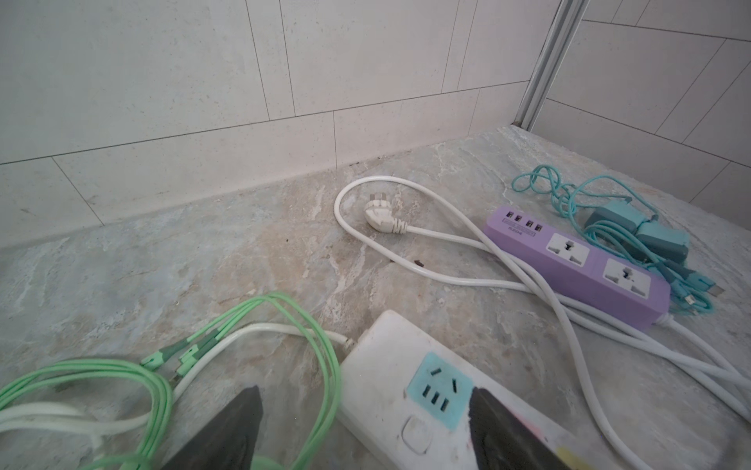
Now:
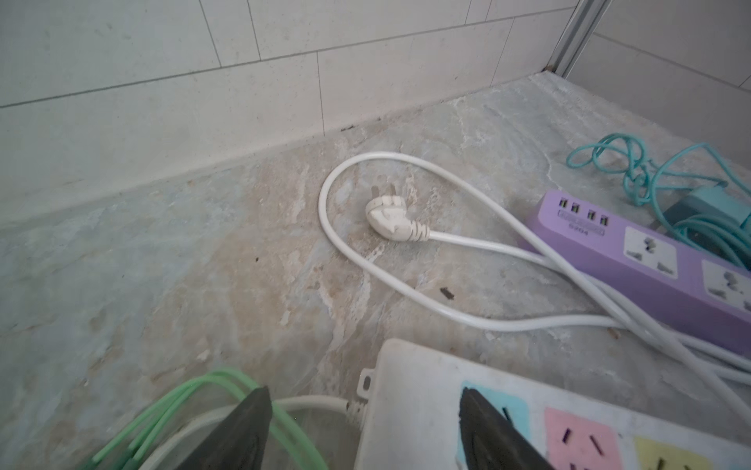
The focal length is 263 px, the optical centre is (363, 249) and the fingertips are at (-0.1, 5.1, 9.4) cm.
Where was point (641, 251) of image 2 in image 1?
[560, 248]
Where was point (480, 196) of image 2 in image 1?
[449, 206]
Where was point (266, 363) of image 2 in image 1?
[292, 297]
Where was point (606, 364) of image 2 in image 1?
[529, 308]
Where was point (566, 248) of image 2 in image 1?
[504, 241]
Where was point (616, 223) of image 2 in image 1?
[547, 230]
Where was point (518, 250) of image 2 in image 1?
[472, 239]
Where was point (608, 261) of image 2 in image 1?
[534, 252]
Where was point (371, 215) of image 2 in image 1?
[366, 213]
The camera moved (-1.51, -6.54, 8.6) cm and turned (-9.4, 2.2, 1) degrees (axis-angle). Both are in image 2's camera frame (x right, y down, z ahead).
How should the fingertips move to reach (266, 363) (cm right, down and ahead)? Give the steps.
In image 1: (292, 297)
Lens distortion: small
Without the rotation = (292, 297) rotated by (9.4, -2.2, -1) degrees = (283, 255)
Disparity in y = 255 - 363 = -108 px
Pixels from centre = 255 - 249 = 6 px
Depth = (focal length * move down - pixels from centre * move ahead) / disparity = (263 * (-6.54) - 6 * 8.6) / (-108) = (-1720.02 - 51.6) / (-108) = -1771.62 / (-108) = 16.4 cm
Right of the camera ~ -6.1 cm
Down from the camera ~ 6.6 cm
From the fingertips = (right, down, depth) - fingertips = (-6.1, 6.6, 16.4) - (-0.1, 5.1, 9.4) = (-6.0, 1.5, 7.0) cm
Between the fingers? no
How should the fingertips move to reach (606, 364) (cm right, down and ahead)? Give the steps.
In image 1: (529, 308)
Lens distortion: small
Without the rotation = (529, 308) rotated by (9.4, -2.2, -1) degrees = (512, 260)
Disparity in y = 260 - 364 = -104 px
Pixels from centre = 260 - 249 = 11 px
Depth = (focal length * move down - pixels from centre * move ahead) / disparity = (263 * (-6.54) - 11 * 8.6) / (-104) = (-1720.02 - 94.6) / (-104) = -1814.62 / (-104) = 17.4 cm
Right of the camera ~ 16.2 cm
Down from the camera ~ 7.1 cm
From the fingertips = (right, down, depth) - fingertips = (16.2, 7.1, 17.4) - (-0.1, 5.1, 9.4) = (16.3, 2.0, 8.0) cm
Between the fingers? no
